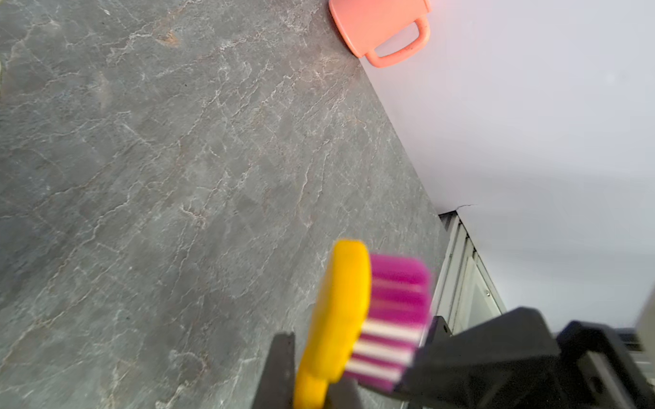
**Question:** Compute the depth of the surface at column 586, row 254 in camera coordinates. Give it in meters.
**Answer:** About 0.583 meters.

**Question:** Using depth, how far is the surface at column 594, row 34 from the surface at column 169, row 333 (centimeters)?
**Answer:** About 56.9 centimeters.

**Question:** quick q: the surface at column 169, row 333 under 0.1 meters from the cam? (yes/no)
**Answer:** No.

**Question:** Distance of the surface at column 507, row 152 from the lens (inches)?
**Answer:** About 21.3 inches.

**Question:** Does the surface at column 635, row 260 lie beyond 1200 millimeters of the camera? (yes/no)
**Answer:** No.

